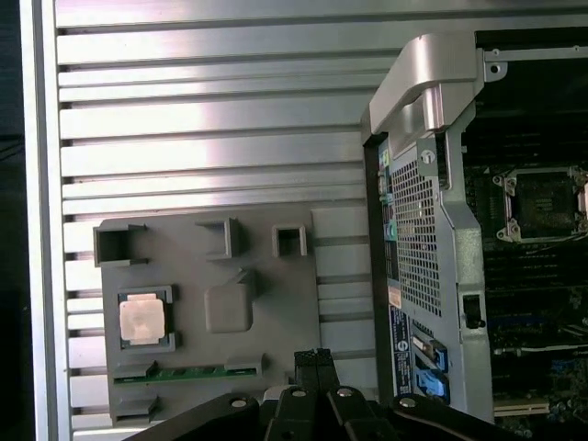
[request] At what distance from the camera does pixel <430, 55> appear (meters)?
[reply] 0.217 meters
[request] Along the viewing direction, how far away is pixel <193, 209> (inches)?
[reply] 15.0 inches
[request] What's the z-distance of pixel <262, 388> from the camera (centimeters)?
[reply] 36.9 centimeters
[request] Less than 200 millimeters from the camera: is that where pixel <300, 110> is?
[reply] no
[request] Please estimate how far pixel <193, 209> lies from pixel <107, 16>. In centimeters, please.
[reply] 22.8 centimeters
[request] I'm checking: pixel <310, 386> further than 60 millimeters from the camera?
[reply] yes
